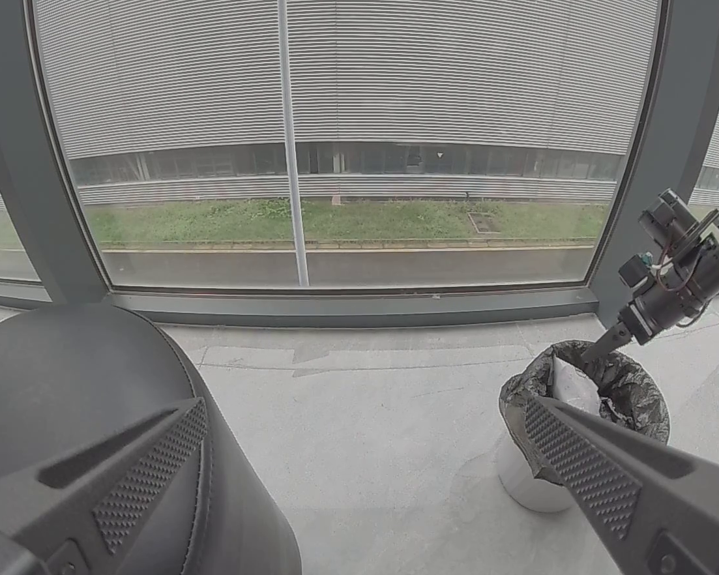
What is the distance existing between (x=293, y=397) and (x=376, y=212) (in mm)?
438

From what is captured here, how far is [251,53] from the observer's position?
0.52 meters

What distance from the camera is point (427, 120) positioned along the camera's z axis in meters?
0.62

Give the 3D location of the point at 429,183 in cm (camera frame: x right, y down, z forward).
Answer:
(15.4, -22.4, 70.3)

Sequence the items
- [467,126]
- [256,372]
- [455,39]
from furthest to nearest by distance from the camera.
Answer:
1. [256,372]
2. [467,126]
3. [455,39]

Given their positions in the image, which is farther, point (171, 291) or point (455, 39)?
point (171, 291)

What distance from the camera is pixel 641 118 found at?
58.1 centimetres

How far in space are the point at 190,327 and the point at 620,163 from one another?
3.834ft

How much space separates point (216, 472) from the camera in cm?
17.5

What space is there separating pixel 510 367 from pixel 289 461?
1.688 feet

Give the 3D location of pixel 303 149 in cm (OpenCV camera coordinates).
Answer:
(-11.6, -28.0, 65.0)

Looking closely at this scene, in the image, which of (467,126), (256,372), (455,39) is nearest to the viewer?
(455,39)

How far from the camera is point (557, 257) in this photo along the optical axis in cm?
83.9

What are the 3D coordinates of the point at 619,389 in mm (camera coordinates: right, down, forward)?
(410, 176, 455)

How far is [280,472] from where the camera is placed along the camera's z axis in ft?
1.89

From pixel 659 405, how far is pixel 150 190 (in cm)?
105.5

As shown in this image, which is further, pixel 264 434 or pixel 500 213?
pixel 500 213

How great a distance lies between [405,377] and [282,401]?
0.26m

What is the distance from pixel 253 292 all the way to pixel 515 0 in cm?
89.2

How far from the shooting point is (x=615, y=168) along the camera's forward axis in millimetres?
677

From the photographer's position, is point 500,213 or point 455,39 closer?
point 455,39

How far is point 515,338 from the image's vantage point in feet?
2.66

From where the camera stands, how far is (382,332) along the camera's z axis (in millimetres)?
835
